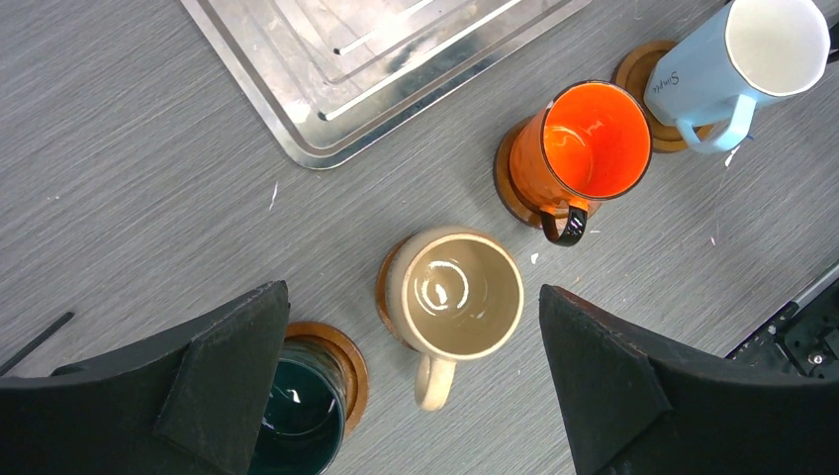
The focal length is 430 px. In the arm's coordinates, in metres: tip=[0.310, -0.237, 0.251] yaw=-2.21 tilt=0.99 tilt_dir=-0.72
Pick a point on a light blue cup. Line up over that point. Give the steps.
Light blue cup: pixel (750, 59)
Where the gripper would land: (389, 289)
Gap right in the picture ~ 0.253 m
Gap up in the picture ~ 0.162 m
Picture right, in the arm's axes = (cos(yaw), sin(yaw)) = (cos(-2.21), sin(-2.21)) = (-0.597, -0.803)
Picture up, in the arm's axes = (-sin(yaw), cos(yaw)) = (0.803, -0.597)
Move = gap right * picture right + gap up * picture up = 0.253 * (-0.597, -0.803) + 0.162 * (0.803, -0.597) = (-0.021, -0.300) m
New position = tip + move = (0.310, -0.237) + (-0.021, -0.300) = (0.289, -0.537) m
Length of the move = sqrt((-0.021)**2 + (-0.300)**2) = 0.301 m
Lined up before the move (within 0.02 m)? 0.301 >= 0.02, so no
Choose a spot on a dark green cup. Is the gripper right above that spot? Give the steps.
Dark green cup: pixel (304, 420)
Where the gripper would land: (389, 289)
Gap right in the picture ~ -0.066 m
Gap up in the picture ~ -0.109 m
Picture right, in the arm's axes = (cos(yaw), sin(yaw)) = (cos(-2.21), sin(-2.21)) = (-0.597, -0.803)
Picture up, in the arm's axes = (-sin(yaw), cos(yaw)) = (0.803, -0.597)
Move = gap right * picture right + gap up * picture up = -0.066 * (-0.597, -0.803) + (-0.109) * (0.803, -0.597) = (-0.048, 0.118) m
New position = tip + move = (0.310, -0.237) + (-0.048, 0.118) = (0.262, -0.119) m
Length of the move = sqrt((-0.048)**2 + 0.118**2) = 0.127 m
Lined up (within 0.02 m)? 0.127 >= 0.02, so no
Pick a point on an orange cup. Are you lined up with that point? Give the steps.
Orange cup: pixel (581, 150)
Where the gripper would land: (389, 289)
Gap right in the picture ~ 0.180 m
Gap up in the picture ~ 0.127 m
Picture right, in the arm's axes = (cos(yaw), sin(yaw)) = (cos(-2.21), sin(-2.21)) = (-0.597, -0.803)
Picture up, in the arm's axes = (-sin(yaw), cos(yaw)) = (0.803, -0.597)
Move = gap right * picture right + gap up * picture up = 0.180 * (-0.597, -0.803) + 0.127 * (0.803, -0.597) = (-0.005, -0.220) m
New position = tip + move = (0.310, -0.237) + (-0.005, -0.220) = (0.305, -0.457) m
Length of the move = sqrt((-0.005)**2 + (-0.220)**2) = 0.220 m
Lined up (within 0.02 m)? 0.220 >= 0.02, so no
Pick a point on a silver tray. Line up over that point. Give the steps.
Silver tray: pixel (341, 64)
Where the gripper would land: (389, 289)
Gap right in the picture ~ -0.041 m
Gap up in the picture ~ 0.201 m
Picture right, in the arm's axes = (cos(yaw), sin(yaw)) = (cos(-2.21), sin(-2.21)) = (-0.597, -0.803)
Picture up, in the arm's axes = (-sin(yaw), cos(yaw)) = (0.803, -0.597)
Move = gap right * picture right + gap up * picture up = -0.041 * (-0.597, -0.803) + 0.201 * (0.803, -0.597) = (0.186, -0.087) m
New position = tip + move = (0.310, -0.237) + (0.186, -0.087) = (0.496, -0.324) m
Length of the move = sqrt(0.186**2 + (-0.087)**2) = 0.205 m
Lined up before the move (within 0.02 m)? 0.205 >= 0.02, so no
